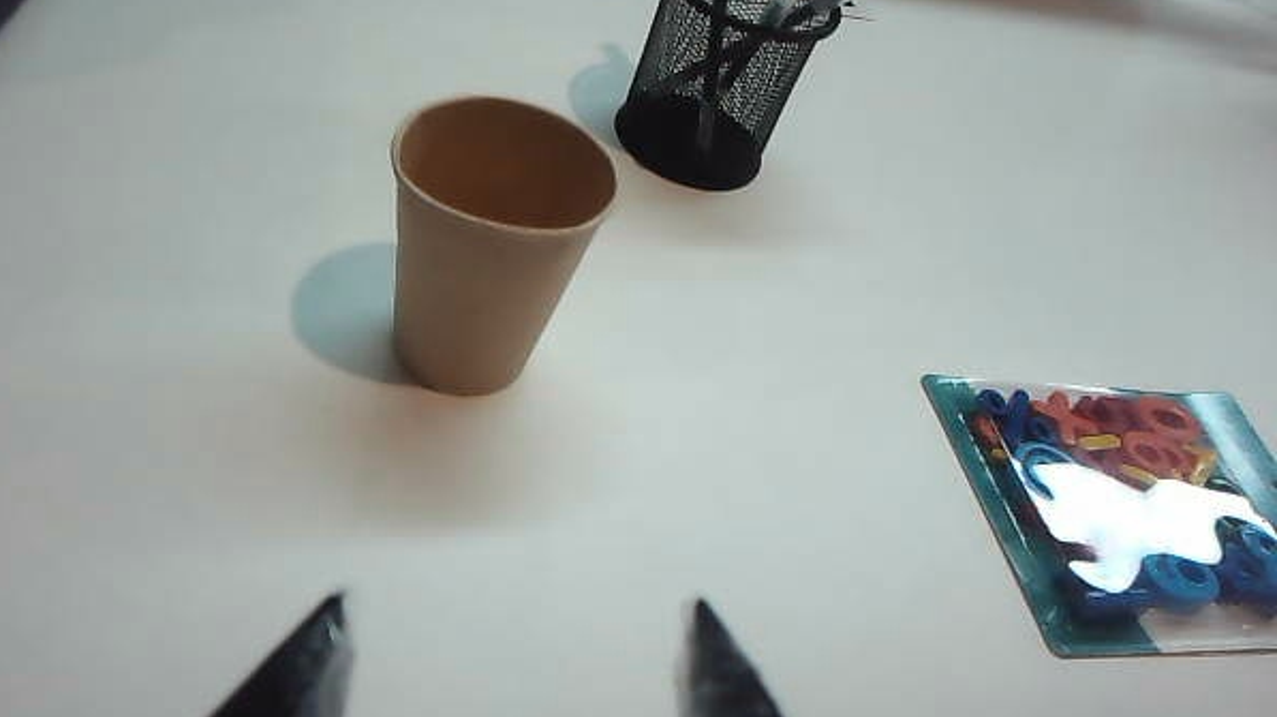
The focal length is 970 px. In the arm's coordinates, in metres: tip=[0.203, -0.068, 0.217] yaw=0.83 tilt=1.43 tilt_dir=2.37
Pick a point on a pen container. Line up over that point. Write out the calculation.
Pen container: at (743, 84)
Where the gripper would land: below the image
Offset right in the image ≈ 0.097 m
Offset up in the image ≈ 0.365 m
Image right, in the arm's axes = (cos(yaw), sin(yaw)) = (cos(0.83), sin(0.83)) = (0.675, 0.738)
Image up, in the arm's axes = (-sin(yaw), cos(yaw)) = (-0.738, 0.675)
Move = offset right × image right + offset up × image up = 0.097 × (0.675, 0.738) + 0.365 × (-0.738, 0.675) = (-0.204, 0.318) m
Goal = tip + move = (0.203, -0.068) + (-0.204, 0.318) = (-0.001, 0.250) m
Distance to move = √((-0.204)² + 0.318²) = 0.378 m
Already lined up (within 0.02 m)? 0.378 ≥ 0.02, so no
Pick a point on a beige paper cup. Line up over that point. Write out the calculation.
Beige paper cup: at (503, 187)
Where the gripper would land: below the image
Offset right in the image ≈ -0.006 m
Offset up in the image ≈ 0.253 m
Image right, in the arm's axes = (cos(yaw), sin(yaw)) = (cos(0.83), sin(0.83)) = (0.675, 0.738)
Image up, in the arm's axes = (-sin(yaw), cos(yaw)) = (-0.738, 0.675)
Move = offset right × image right + offset up × image up = -0.006 × (0.675, 0.738) + 0.253 × (-0.738, 0.675) = (-0.191, 0.166) m
Goal = tip + move = (0.203, -0.068) + (-0.191, 0.166) = (0.012, 0.098) m
Distance to move = √((-0.191)² + 0.166²) = 0.253 m
Already lined up (within 0.02 m)? 0.253 ≥ 0.02, so no
